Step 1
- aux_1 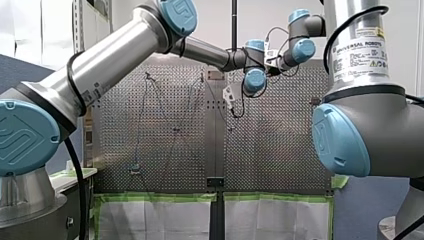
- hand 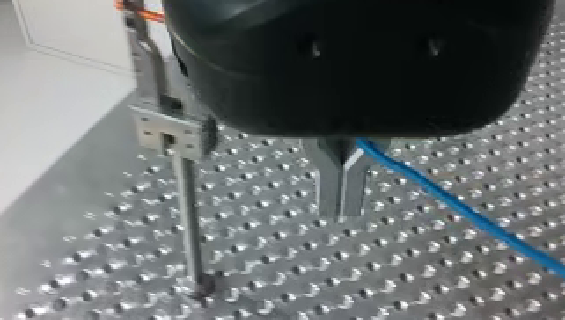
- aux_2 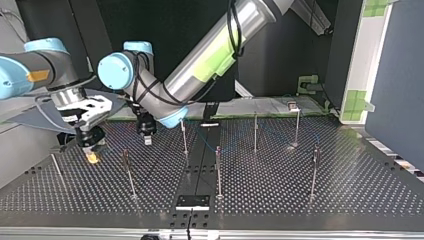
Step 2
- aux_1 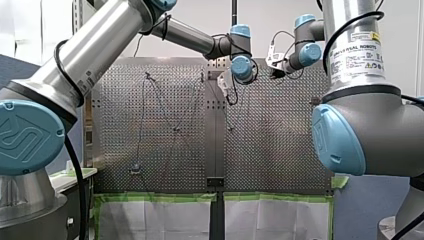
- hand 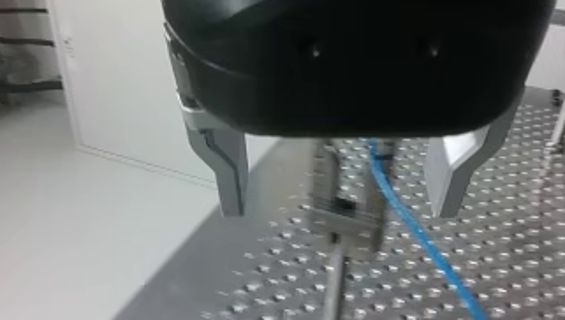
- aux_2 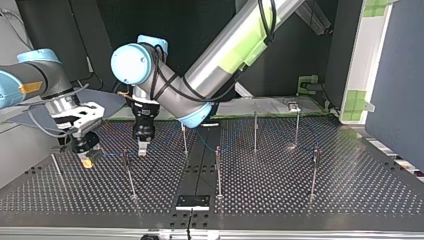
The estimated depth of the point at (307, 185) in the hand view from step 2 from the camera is 44.9 cm.
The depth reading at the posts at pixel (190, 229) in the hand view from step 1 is 26.6 cm.
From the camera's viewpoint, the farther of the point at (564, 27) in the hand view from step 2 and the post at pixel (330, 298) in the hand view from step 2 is the point at (564, 27) in the hand view from step 2.
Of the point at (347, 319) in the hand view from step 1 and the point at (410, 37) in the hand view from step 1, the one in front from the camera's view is the point at (410, 37) in the hand view from step 1.
